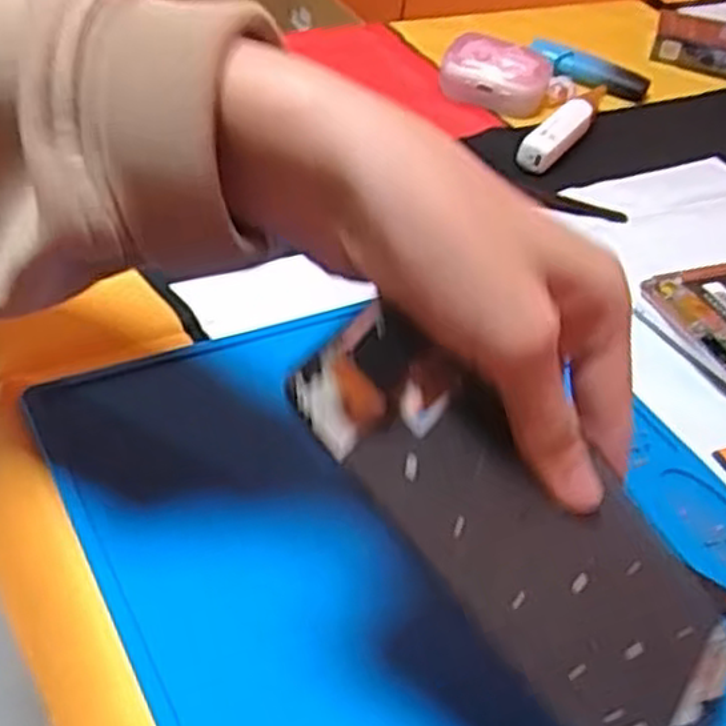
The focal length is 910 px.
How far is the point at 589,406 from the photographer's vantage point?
0.26 m

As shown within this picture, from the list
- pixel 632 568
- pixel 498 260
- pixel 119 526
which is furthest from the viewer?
pixel 119 526

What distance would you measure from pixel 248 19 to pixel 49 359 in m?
0.18

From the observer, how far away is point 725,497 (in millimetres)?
351

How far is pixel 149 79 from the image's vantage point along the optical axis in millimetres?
226

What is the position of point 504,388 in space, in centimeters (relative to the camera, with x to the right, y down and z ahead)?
(3.6, 0.6, 23.1)

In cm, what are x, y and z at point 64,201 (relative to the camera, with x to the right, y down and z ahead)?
(-7.2, -3.9, 22.3)

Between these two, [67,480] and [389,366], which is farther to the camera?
[67,480]

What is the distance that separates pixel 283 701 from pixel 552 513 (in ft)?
0.34

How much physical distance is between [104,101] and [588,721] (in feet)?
0.65

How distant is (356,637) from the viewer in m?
0.29

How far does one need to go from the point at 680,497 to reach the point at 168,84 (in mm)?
240

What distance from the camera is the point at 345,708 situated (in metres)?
0.28

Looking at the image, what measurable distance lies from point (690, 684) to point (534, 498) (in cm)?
7.1

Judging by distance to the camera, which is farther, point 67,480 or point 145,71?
point 67,480

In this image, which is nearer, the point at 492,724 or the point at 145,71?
the point at 145,71

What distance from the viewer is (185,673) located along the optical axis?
11.16 inches

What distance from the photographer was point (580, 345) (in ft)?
0.82

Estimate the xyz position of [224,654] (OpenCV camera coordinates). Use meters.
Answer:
(-0.044, 0.092, 0.286)

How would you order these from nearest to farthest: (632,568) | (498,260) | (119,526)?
(498,260) < (632,568) < (119,526)

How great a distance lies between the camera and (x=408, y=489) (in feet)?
0.74

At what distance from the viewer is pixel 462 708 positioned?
271mm

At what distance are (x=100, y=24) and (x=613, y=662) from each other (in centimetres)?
21.0
